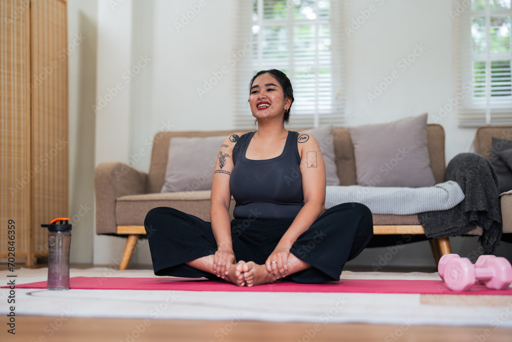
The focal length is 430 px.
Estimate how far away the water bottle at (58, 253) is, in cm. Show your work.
Endpoints: (55, 218), (63, 289)
True span ~ 22.5 cm
Span in the image = sqrt((63 - 55)**2 + (289 - 218)**2) = 71 px
Depth = focal length * true span / span in the image = 430 * 22.5 / 71 = 136.3 cm
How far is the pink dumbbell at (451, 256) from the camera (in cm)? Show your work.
Endpoints: (443, 254), (495, 257)
True span ~ 18.9 cm
Span in the image = sqrt((495 - 443)**2 + (257 - 254)**2) = 52 px
Depth = focal length * true span / span in the image = 430 * 18.9 / 52 = 156.3 cm
